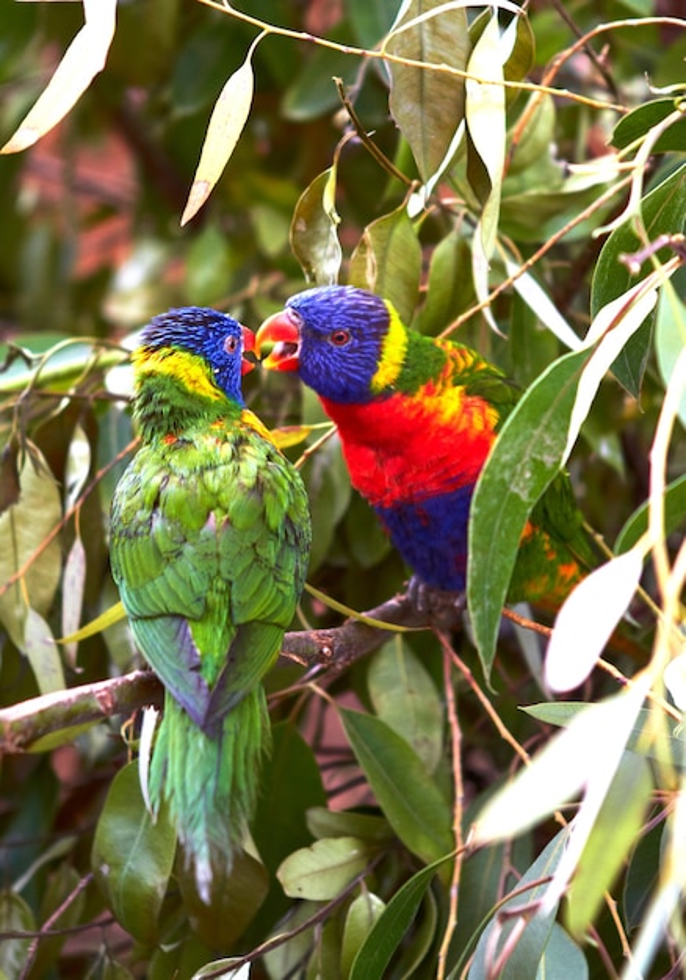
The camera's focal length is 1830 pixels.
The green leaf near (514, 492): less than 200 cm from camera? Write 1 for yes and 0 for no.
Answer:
1
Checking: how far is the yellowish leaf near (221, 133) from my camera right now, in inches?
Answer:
about 30.7 in
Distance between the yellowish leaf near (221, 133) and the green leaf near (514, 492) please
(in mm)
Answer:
about 203 mm
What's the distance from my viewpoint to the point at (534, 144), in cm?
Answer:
about 99.4 cm
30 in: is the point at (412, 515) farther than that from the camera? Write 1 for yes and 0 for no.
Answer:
1
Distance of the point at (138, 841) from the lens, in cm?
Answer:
about 90.0 cm
